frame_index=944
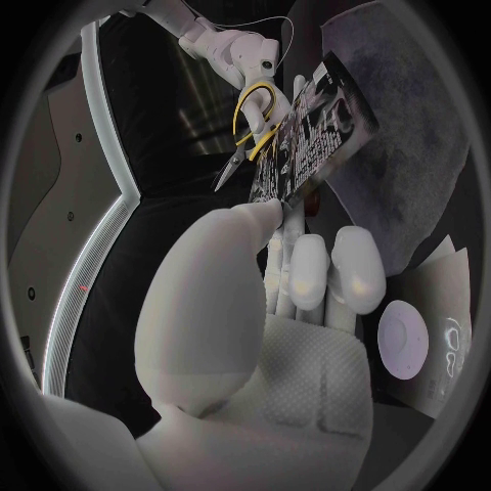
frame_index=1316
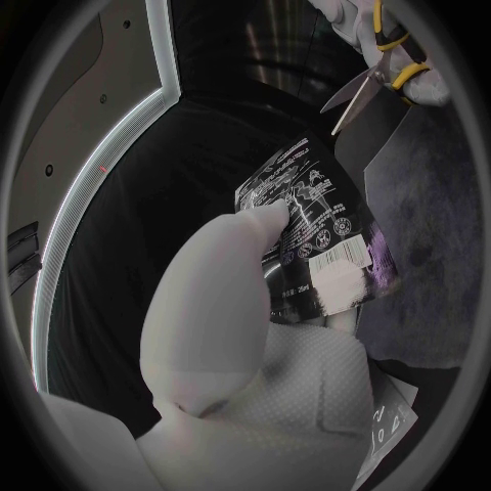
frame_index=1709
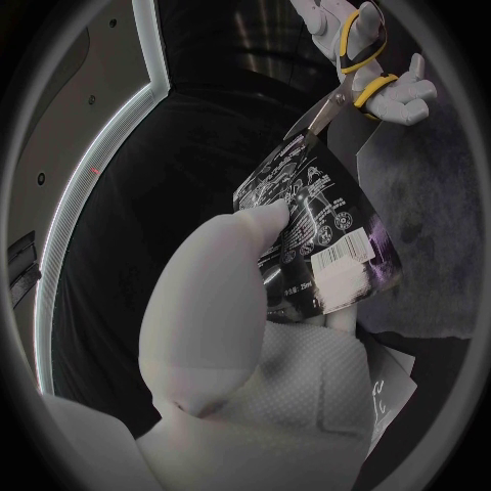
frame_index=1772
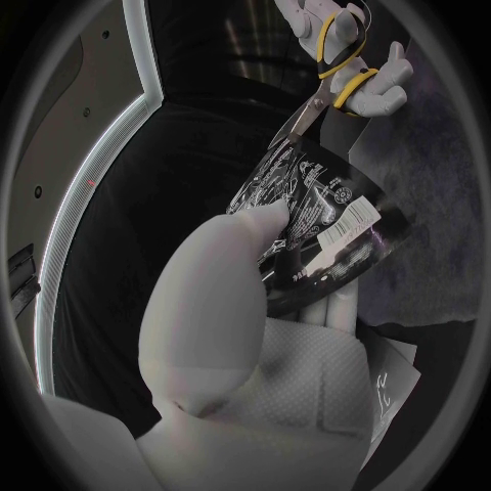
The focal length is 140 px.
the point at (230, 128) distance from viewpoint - 933 millimeters.
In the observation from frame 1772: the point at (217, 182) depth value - 788 millimeters.
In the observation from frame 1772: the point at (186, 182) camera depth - 785 millimeters.
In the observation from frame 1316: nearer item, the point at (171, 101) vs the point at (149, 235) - The point at (149, 235).
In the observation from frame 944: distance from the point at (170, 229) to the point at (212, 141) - 770 millimeters.
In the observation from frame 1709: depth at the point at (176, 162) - 799 millimeters.
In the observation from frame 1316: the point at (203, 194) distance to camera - 769 millimeters.
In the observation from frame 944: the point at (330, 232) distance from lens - 290 millimeters.
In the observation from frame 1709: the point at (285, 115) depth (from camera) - 895 millimeters.
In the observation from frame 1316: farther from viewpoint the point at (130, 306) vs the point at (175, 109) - The point at (175, 109).
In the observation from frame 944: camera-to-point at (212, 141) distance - 1154 millimeters.
